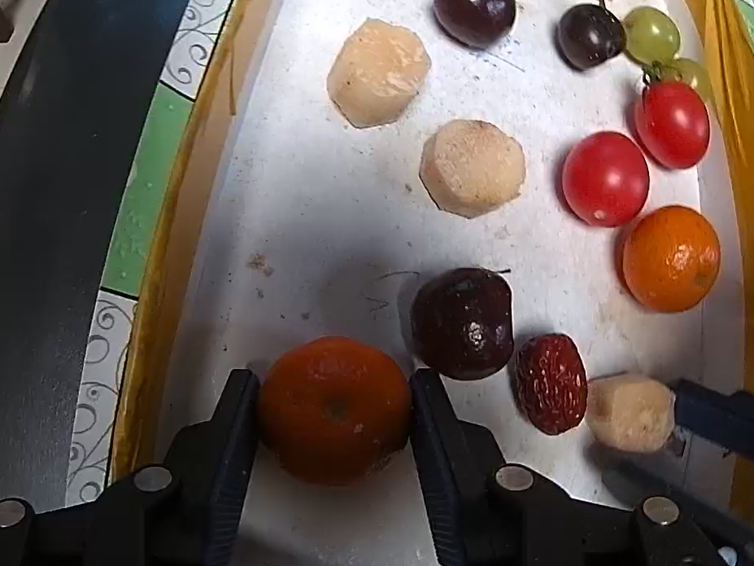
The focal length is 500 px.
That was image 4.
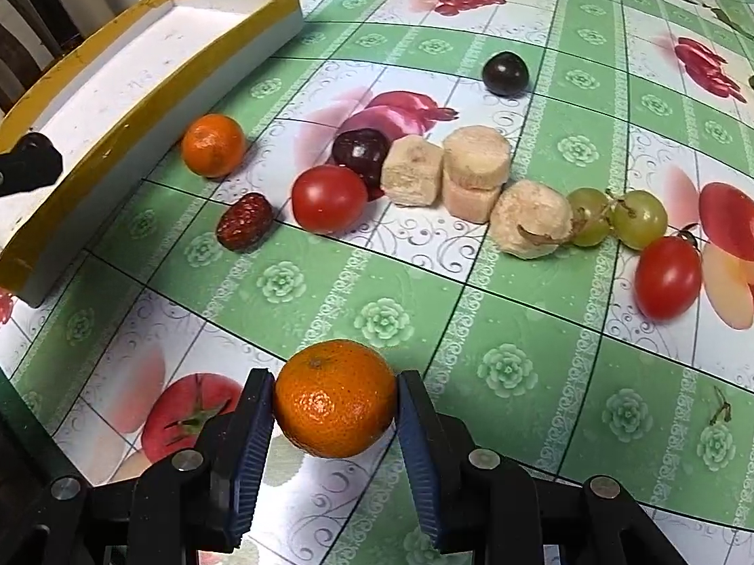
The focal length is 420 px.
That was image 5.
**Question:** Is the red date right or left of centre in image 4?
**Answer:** right

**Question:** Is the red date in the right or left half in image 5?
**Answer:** left

